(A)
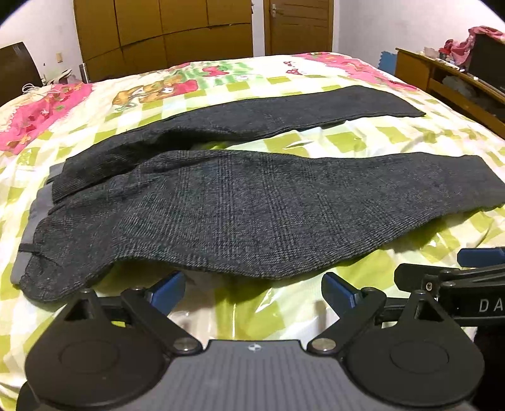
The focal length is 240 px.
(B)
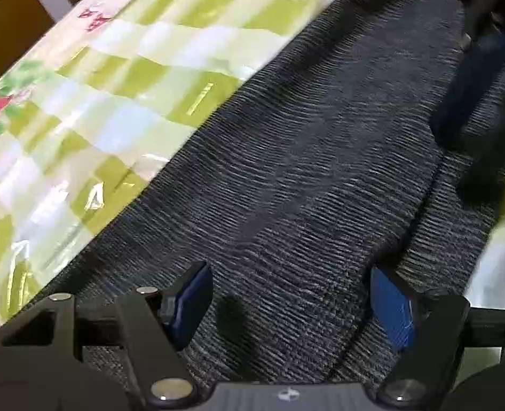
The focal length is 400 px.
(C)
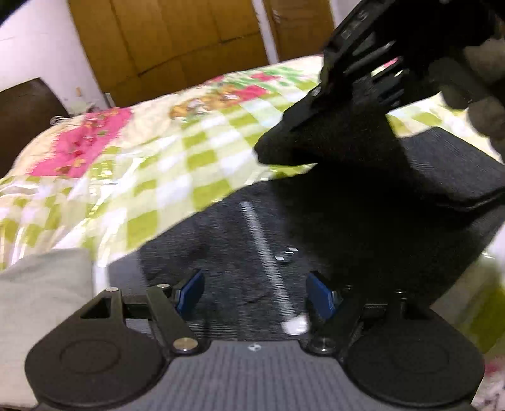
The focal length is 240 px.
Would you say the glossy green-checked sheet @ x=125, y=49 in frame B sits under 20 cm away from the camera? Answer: nope
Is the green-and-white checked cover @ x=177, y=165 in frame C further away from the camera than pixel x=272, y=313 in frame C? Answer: yep
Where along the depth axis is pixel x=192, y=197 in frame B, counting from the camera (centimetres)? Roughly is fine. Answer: 22 cm
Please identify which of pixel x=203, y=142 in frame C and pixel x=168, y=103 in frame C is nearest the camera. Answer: pixel x=203, y=142 in frame C
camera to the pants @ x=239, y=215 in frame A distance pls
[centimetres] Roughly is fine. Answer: 23 cm
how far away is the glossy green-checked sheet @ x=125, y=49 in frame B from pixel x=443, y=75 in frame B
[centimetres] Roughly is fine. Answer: 38 cm
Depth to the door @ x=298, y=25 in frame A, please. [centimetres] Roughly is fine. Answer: 202 cm
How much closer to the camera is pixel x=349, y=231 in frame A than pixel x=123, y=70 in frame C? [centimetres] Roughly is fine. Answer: 139 cm
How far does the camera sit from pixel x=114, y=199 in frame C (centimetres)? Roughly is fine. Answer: 36 cm
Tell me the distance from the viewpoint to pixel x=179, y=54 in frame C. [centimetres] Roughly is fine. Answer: 166 cm
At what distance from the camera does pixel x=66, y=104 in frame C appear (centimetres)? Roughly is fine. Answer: 110 cm
